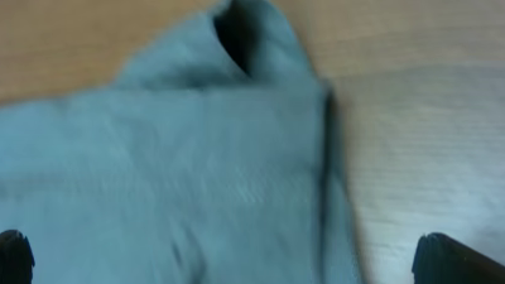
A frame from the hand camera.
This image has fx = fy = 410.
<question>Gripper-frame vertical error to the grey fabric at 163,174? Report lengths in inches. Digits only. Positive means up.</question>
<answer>-2.3</answer>
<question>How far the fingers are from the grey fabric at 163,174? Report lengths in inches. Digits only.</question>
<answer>5.3</answer>
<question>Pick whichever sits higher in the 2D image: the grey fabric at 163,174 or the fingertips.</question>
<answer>the grey fabric at 163,174</answer>
